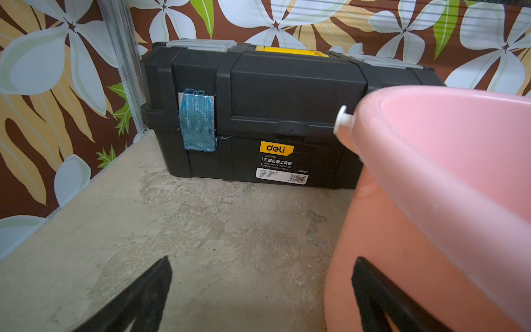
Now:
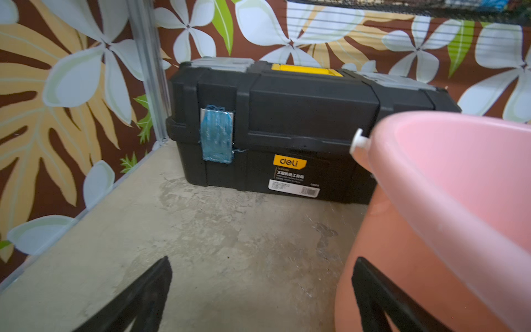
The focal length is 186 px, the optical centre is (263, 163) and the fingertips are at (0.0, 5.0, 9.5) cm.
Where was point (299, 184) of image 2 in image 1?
[287, 172]
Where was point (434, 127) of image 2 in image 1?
[422, 101]
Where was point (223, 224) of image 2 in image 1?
[209, 216]
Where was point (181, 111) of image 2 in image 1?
[156, 96]
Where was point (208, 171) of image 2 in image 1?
[192, 161]
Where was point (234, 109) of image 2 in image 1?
[214, 93]
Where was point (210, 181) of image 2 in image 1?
[194, 172]
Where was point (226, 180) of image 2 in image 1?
[211, 170]
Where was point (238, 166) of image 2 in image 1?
[223, 154]
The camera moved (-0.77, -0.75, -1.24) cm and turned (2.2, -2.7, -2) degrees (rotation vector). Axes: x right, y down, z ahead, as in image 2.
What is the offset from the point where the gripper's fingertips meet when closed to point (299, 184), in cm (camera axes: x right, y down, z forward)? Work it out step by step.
Match in image 1: (287, 172)
Lens distortion: small
With the camera's turn undone = (287, 172) rotated by (-2.2, 2.7, 2) degrees = (296, 180)
Shift in y = 180 - 184 = -4 px, too small to triangulate
Estimated depth ≈ 31.0 cm
Right of the camera = (x - centre x) * depth / focal length = (299 - 263) * 31.0 / 186 = 6.0 cm
Down from the camera = (y - centre y) * depth / focal length = (184 - 163) * 31.0 / 186 = 3.5 cm
From the fingertips = (right, down, depth) - fingertips = (6.0, 3.5, 31.0) - (0.0, 5.0, 9.5) = (6.0, -1.5, 21.5) cm
Between the fingers? no
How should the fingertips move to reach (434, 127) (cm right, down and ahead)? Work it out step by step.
Match in image 1: (422, 101)
Lens distortion: small, but non-square pixels can throw off triangulation
Estimated depth ≈ 14.9 cm
Right of the camera ≈ 13.8 cm
Down from the camera ≈ -2.7 cm
From the fingertips = (right, down, depth) - fingertips = (13.8, -2.7, 14.9) - (0.0, 5.0, 9.5) = (13.8, -7.7, 5.4) cm
Between the fingers? no
